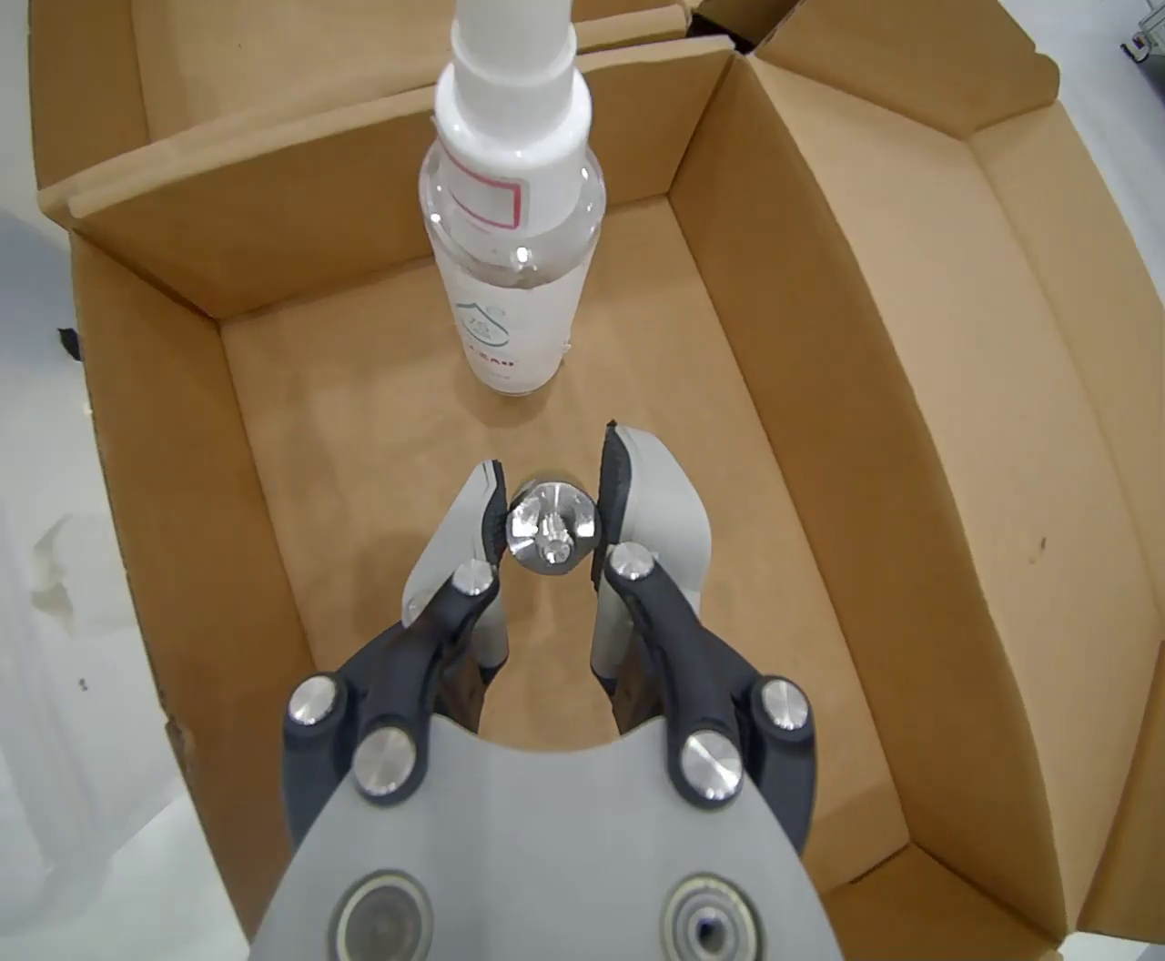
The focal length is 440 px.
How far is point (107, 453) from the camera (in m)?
0.106
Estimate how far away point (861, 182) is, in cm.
14.3
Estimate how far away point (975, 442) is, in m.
0.135
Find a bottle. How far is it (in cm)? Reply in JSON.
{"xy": [510, 218], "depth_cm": 7.9}
